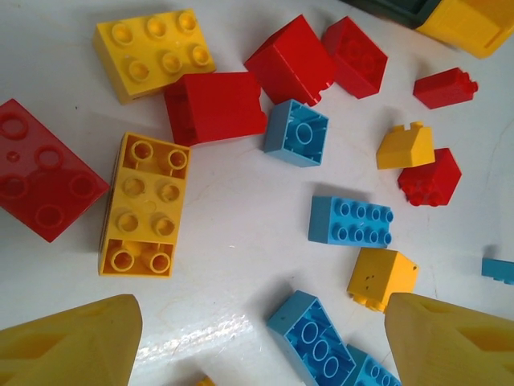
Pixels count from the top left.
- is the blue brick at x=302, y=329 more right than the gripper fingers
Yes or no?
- Yes
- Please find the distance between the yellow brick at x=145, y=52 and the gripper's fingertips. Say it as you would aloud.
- Twelve centimetres
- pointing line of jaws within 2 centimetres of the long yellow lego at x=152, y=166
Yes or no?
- No
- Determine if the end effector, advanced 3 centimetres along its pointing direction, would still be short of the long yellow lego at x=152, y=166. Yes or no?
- Yes
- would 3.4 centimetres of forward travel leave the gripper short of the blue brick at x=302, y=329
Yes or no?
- Yes
